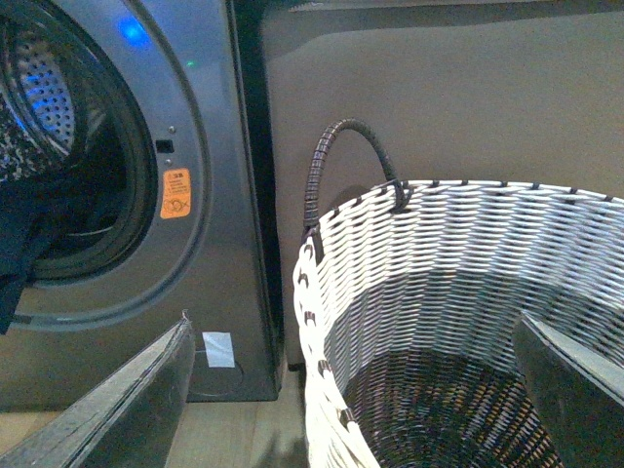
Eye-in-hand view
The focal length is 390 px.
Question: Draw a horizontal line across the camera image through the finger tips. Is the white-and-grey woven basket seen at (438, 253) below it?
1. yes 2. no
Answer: 2

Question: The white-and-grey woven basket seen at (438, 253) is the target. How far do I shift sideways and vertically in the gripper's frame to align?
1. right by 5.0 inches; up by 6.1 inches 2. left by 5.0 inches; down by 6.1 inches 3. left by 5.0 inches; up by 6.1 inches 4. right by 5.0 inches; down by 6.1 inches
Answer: 4

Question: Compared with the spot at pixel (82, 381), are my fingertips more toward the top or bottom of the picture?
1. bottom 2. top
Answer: 2

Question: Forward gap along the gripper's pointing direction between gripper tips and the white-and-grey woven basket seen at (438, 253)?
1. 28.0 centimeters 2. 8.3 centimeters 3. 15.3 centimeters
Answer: 1

